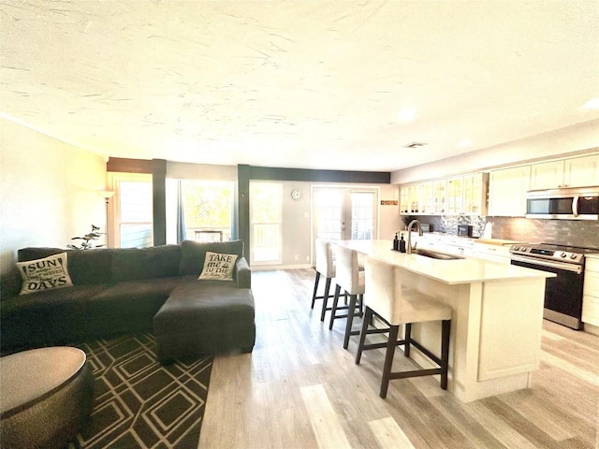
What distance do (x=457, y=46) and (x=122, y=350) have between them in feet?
12.0

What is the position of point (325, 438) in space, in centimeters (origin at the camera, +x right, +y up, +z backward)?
(15, -128, -150)

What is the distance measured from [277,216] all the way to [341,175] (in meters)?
1.83

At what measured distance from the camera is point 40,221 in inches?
126

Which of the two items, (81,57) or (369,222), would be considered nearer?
(81,57)

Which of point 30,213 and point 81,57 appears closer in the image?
point 81,57

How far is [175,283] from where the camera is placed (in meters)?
3.01

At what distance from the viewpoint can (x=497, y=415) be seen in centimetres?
167

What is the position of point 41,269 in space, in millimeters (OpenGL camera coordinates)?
(-2859, -503, -2771)

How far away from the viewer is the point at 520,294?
1.83 metres

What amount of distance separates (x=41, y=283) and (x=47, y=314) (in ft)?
1.64

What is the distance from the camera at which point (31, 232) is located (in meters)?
3.08

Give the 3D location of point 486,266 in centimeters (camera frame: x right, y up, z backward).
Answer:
(154, -34, -206)

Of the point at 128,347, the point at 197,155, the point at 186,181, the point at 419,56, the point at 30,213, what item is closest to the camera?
the point at 419,56

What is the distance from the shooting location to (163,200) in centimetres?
505

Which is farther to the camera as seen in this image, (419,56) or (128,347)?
(128,347)

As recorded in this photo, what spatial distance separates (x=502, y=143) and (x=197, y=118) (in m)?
4.14

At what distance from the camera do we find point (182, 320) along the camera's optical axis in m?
2.22

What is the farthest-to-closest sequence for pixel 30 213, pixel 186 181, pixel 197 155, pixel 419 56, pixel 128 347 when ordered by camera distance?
pixel 186 181, pixel 197 155, pixel 30 213, pixel 128 347, pixel 419 56

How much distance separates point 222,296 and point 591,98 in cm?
381

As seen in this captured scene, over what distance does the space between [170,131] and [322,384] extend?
130 inches

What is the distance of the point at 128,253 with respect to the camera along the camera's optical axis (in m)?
3.26

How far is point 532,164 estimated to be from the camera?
3514mm
